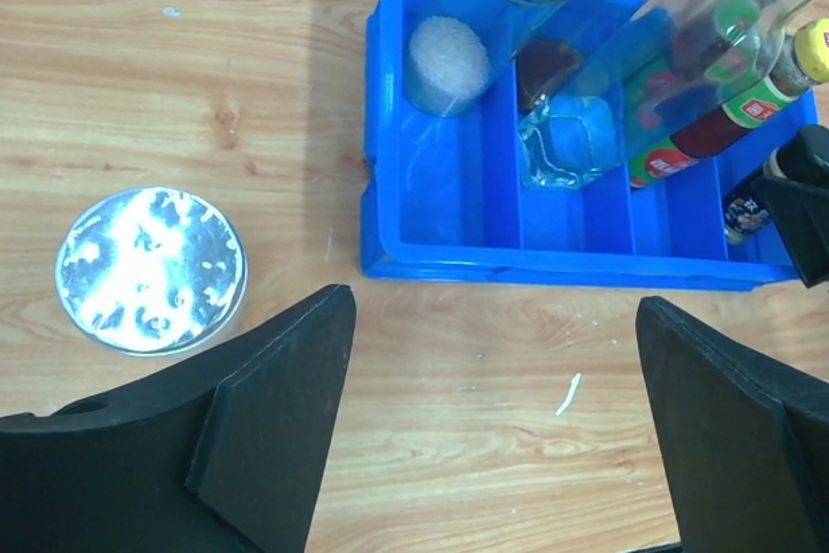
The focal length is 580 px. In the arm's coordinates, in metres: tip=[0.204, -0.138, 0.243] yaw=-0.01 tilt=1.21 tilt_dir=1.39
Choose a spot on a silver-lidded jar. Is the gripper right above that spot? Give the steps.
Silver-lidded jar: pixel (151, 264)
Going straight down, the gripper lands at: (341, 365)
Gap right in the picture ≈ -0.090 m
Gap up in the picture ≈ 0.019 m
Picture right, in the arm's axes = (cos(yaw), sin(yaw)) = (cos(-0.01), sin(-0.01)) = (1.000, -0.010)
Picture up, in the arm's axes = (-sin(yaw), cos(yaw)) = (0.010, 1.000)
Move = gap right × picture right + gap up × picture up = -0.090 × (1.000, -0.010) + 0.019 × (0.010, 1.000) = (-0.090, 0.020) m
Goal = tip + move = (0.204, -0.138) + (-0.090, 0.020) = (0.114, -0.118) m
Distance to move = √((-0.090)² + 0.020²) = 0.092 m
Lined up (within 0.02 m)? 0.092 ≥ 0.02, so no
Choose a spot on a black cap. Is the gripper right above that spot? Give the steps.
Black cap: pixel (812, 159)
Going straight down, the gripper lands at: (341, 365)
Gap right in the picture ≈ 0.263 m
Gap up in the picture ≈ 0.135 m
Picture right, in the arm's axes = (cos(yaw), sin(yaw)) = (cos(-0.01), sin(-0.01)) = (1.000, -0.010)
Picture up, in the arm's axes = (-sin(yaw), cos(yaw)) = (0.010, 1.000)
Move = gap right × picture right + gap up × picture up = 0.263 × (1.000, -0.010) + 0.135 × (0.010, 1.000) = (0.264, 0.132) m
Goal = tip + move = (0.204, -0.138) + (0.264, 0.132) = (0.468, -0.006) m
Distance to move = √(0.264² + 0.132²) = 0.295 m
Lined up (within 0.02 m)? 0.295 ≥ 0.02, so no
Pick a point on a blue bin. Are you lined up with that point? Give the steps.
Blue bin: pixel (459, 226)
Going straight down, the gripper lands at: (341, 365)
Gap right in the picture ≈ 0.070 m
Gap up in the picture ≈ 0.098 m
Picture right, in the arm's axes = (cos(yaw), sin(yaw)) = (cos(-0.01), sin(-0.01)) = (1.000, -0.010)
Picture up, in the arm's axes = (-sin(yaw), cos(yaw)) = (0.010, 1.000)
Move = gap right × picture right + gap up × picture up = 0.070 × (1.000, -0.010) + 0.098 × (0.010, 1.000) = (0.071, 0.097) m
Goal = tip + move = (0.204, -0.138) + (0.071, 0.097) = (0.275, -0.041) m
Distance to move = √(0.071² + 0.097²) = 0.120 m
Lined up (within 0.02 m)? 0.120 ≥ 0.02, so no
